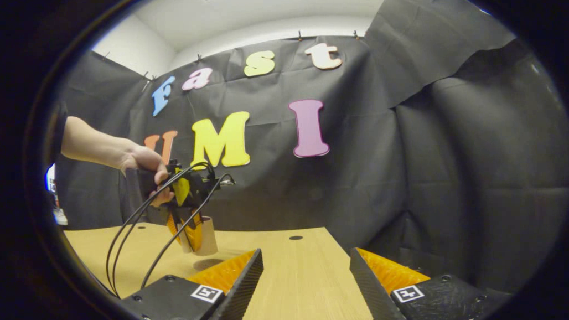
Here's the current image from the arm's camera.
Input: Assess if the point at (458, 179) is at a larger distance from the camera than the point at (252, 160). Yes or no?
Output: No.
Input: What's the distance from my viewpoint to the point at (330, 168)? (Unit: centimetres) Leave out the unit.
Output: 77.8
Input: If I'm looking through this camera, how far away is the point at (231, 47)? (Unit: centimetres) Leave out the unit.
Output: 112.0
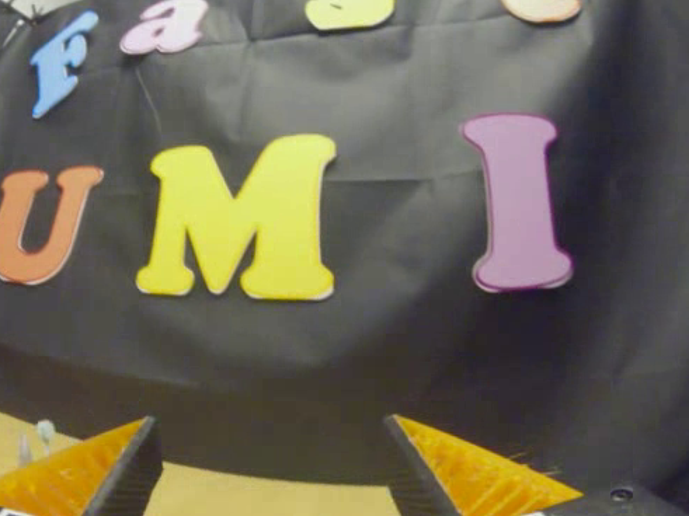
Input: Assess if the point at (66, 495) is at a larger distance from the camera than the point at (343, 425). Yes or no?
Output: No.
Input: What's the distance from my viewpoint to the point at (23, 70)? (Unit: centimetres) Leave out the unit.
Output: 106.3
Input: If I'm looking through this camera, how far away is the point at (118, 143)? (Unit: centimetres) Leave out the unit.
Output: 89.2
